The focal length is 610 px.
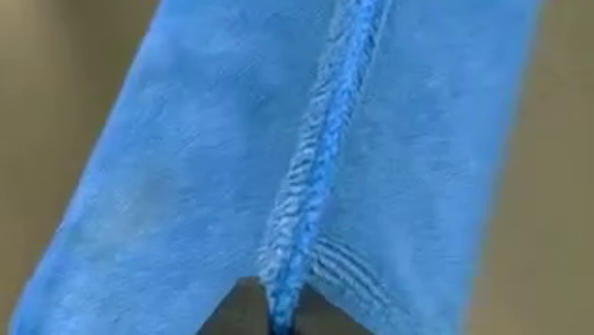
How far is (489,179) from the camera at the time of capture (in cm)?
22.5

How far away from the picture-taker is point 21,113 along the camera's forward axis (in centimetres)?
26.1

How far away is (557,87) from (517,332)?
0.09m

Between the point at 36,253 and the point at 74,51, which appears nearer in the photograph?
the point at 36,253

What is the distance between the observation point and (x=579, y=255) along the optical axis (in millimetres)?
210

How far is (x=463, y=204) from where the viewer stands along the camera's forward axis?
0.22m

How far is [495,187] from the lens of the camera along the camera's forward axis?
22.4 centimetres

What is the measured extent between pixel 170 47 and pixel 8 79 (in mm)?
82

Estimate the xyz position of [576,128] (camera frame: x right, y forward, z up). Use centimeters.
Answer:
(9.7, 23.2, 1.3)

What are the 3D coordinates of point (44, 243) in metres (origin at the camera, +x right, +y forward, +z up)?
(-0.100, 0.228, -0.030)

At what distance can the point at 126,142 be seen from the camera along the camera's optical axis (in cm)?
24.4

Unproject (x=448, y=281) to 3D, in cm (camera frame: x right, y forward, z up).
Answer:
(4.8, 20.6, -3.7)

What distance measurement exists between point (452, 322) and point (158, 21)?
0.17 meters

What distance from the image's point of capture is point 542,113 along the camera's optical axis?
236 millimetres

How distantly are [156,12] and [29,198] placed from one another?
0.10 metres

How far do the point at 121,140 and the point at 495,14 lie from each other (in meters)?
0.16

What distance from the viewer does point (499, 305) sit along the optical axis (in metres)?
0.20

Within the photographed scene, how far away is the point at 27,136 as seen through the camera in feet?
0.84

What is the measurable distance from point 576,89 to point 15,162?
0.22 meters
